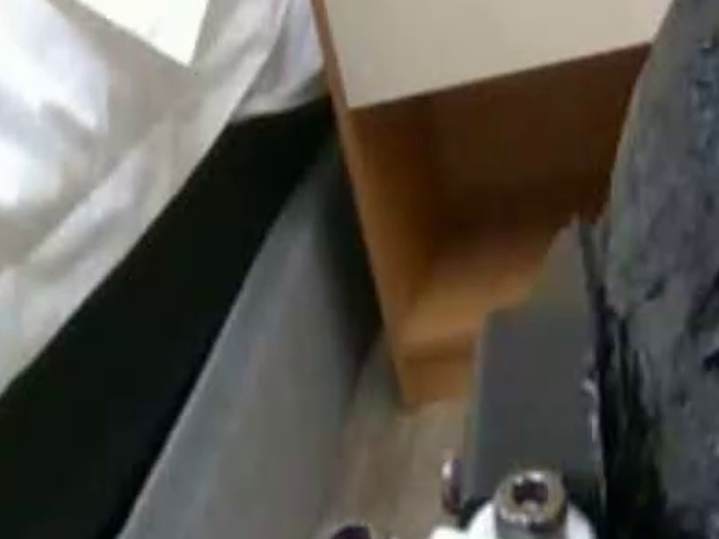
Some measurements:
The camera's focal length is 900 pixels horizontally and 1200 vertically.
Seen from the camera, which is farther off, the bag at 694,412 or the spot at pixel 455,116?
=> The spot at pixel 455,116
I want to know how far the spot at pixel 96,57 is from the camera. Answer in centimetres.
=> 58.7 centimetres
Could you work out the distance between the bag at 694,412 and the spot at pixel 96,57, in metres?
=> 0.538 metres
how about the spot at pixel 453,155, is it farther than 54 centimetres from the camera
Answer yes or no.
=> Yes
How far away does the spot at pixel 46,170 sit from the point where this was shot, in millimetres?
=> 549 millimetres
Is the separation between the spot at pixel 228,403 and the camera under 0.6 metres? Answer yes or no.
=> No
